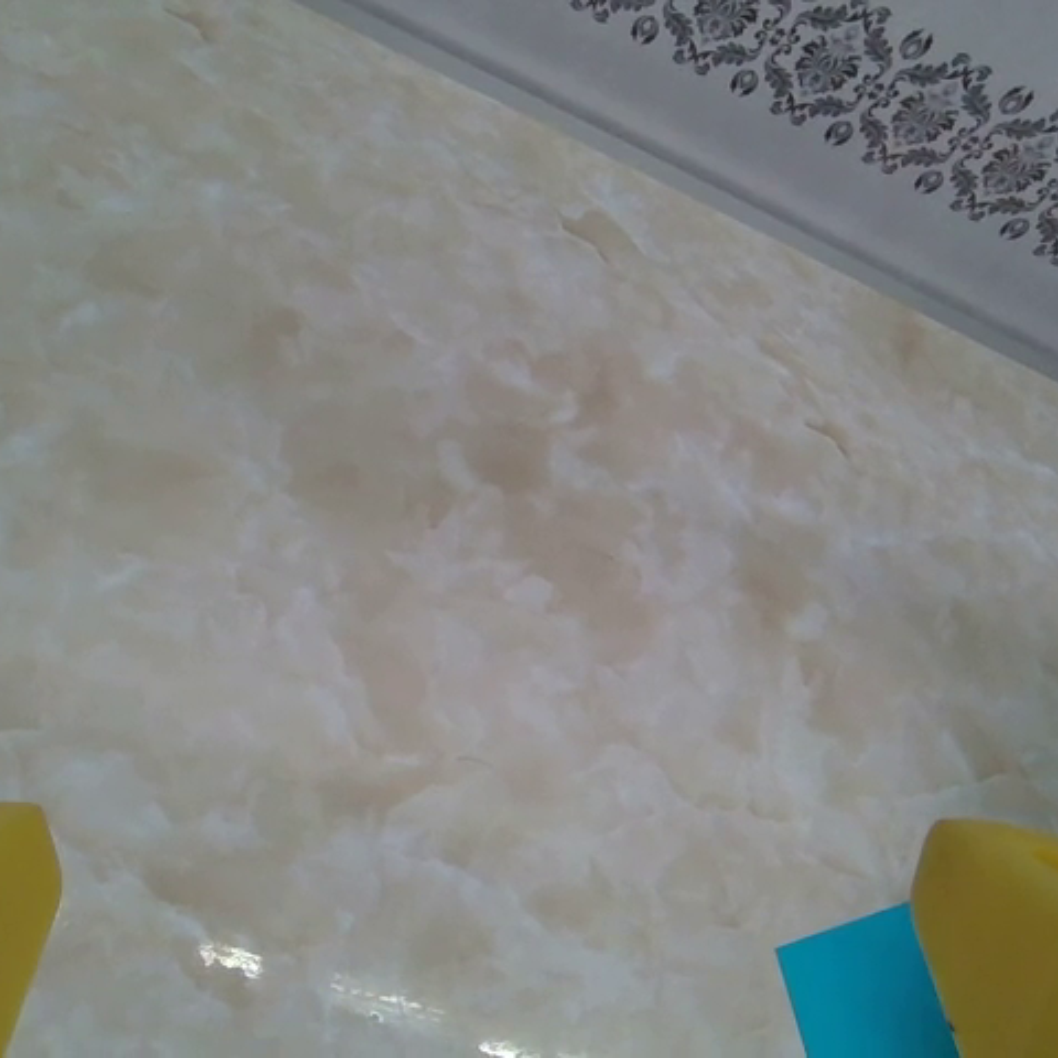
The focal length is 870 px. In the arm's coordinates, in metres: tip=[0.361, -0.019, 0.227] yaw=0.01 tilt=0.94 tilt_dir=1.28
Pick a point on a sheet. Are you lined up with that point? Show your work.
Sheet: at (849, 1003)
Where the gripper would land if it went straight down: (232, 897)
Gap right in the picture ≈ 0.233 m
Gap up in the picture ≈ -0.034 m
Picture right, in the arm's axes = (cos(yaw), sin(yaw)) = (cos(0.01), sin(0.01)) = (1.000, 0.010)
Picture up, in the arm's axes = (-sin(yaw), cos(yaw)) = (-0.010, 1.000)
Move = gap right * picture right + gap up * picture up = 0.233 * (1.000, 0.010) + (-0.034) * (-0.010, 1.000) = (0.233, -0.032) m
Goal = tip + move = (0.361, -0.019) + (0.233, -0.032) = (0.594, -0.051) m
Distance to move = sqrt(0.233^2 + (-0.032)^2) = 0.235 m
Lined up (within 0.02 m)? 0.235 >= 0.02, so no
